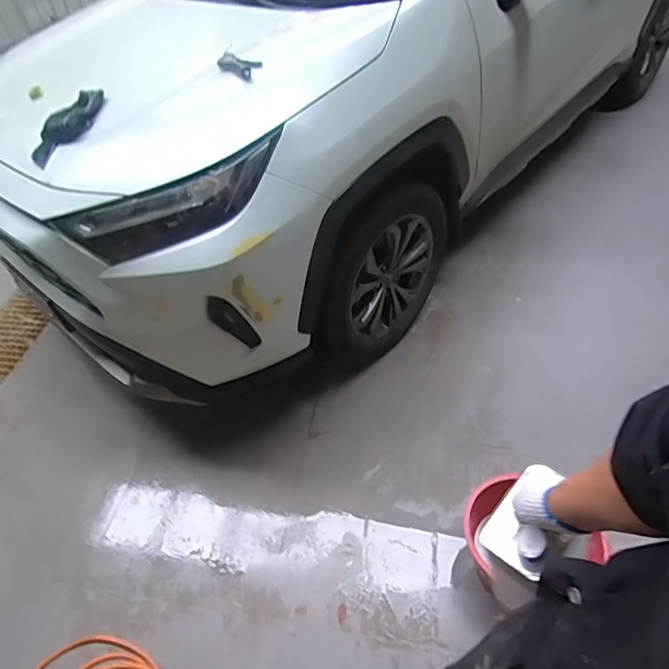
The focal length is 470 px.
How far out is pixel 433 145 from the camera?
1379mm

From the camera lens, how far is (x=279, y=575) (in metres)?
1.349

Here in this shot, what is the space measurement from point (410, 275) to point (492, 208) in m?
0.532

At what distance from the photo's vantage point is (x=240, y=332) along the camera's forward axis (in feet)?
4.260

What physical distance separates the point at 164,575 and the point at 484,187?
1.723 meters

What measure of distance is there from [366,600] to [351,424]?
1.730ft

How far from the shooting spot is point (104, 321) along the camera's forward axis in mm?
1279

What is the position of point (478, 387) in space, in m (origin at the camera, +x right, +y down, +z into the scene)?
(0.513, 0.188, 1.683)

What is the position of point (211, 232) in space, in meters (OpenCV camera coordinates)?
(-0.292, -0.243, 1.118)

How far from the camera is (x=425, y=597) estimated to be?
4.138ft

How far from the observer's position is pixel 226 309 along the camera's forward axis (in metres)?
1.227

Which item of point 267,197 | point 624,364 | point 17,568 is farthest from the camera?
point 624,364

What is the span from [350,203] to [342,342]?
486 millimetres

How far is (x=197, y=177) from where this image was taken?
3.531 feet

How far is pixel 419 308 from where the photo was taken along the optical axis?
6.179 feet

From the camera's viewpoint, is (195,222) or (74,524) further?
(74,524)

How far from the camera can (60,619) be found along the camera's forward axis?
4.281 feet

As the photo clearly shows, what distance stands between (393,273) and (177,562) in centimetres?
112.5

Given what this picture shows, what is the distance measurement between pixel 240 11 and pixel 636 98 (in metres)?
1.928

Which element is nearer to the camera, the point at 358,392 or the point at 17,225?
the point at 17,225

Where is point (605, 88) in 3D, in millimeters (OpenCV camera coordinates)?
(1155, -1046, 2006)

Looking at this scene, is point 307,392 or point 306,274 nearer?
point 306,274

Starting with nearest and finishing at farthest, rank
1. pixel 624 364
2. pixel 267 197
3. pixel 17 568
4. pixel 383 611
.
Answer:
pixel 267 197, pixel 383 611, pixel 17 568, pixel 624 364
